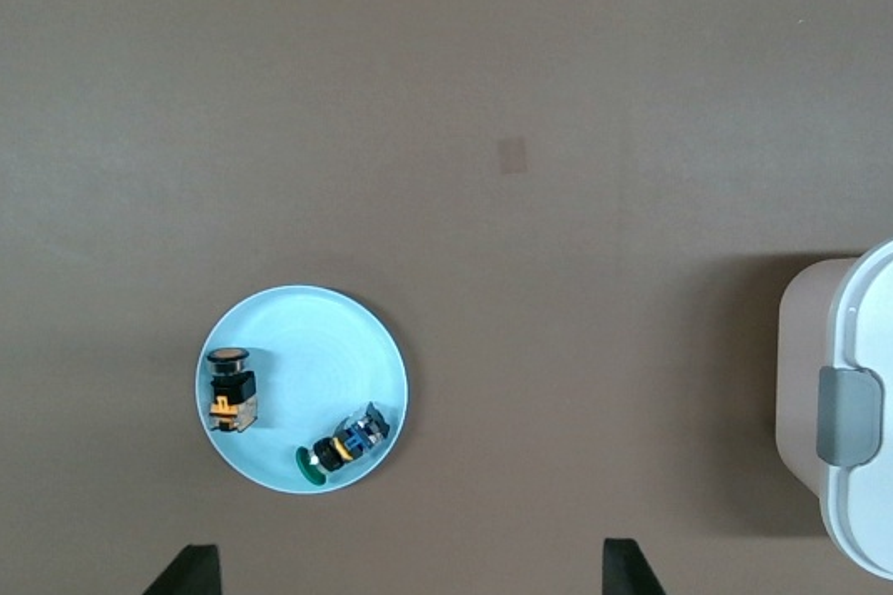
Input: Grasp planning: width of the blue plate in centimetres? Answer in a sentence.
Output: For the blue plate, the width is 18.5 cm.
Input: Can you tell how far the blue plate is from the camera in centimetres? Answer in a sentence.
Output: Seen from the camera, the blue plate lies at a depth of 57.1 cm.
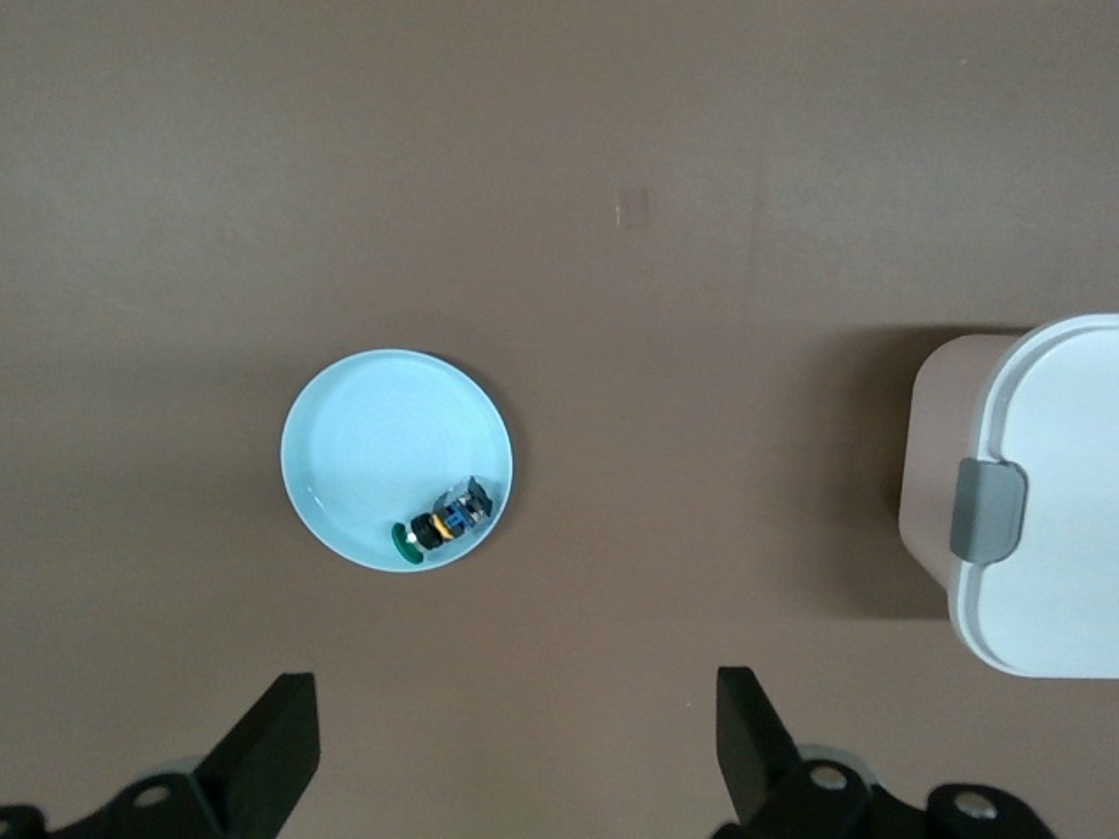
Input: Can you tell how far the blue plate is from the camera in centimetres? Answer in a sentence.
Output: Seen from the camera, the blue plate lies at a depth of 55.4 cm.
